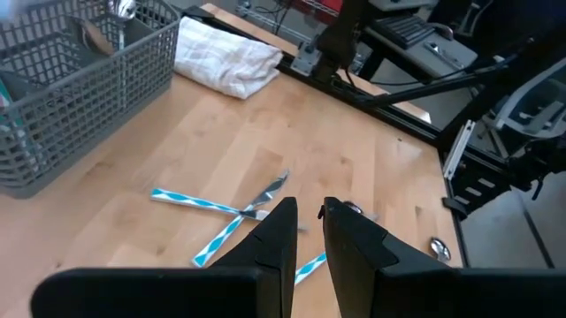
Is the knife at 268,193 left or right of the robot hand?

left

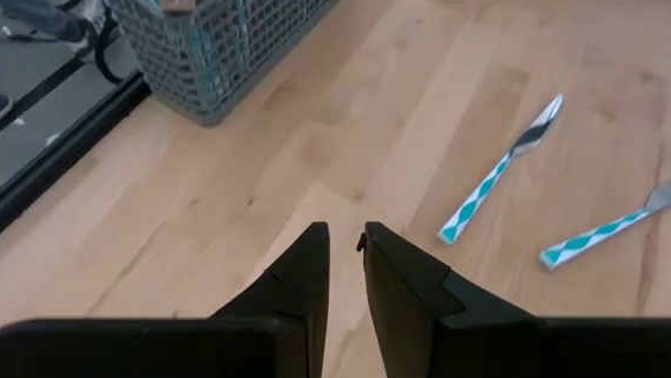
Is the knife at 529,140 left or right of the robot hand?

right

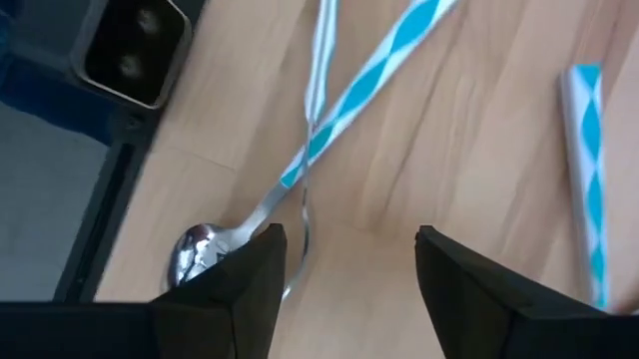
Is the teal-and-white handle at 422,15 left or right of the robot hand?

right

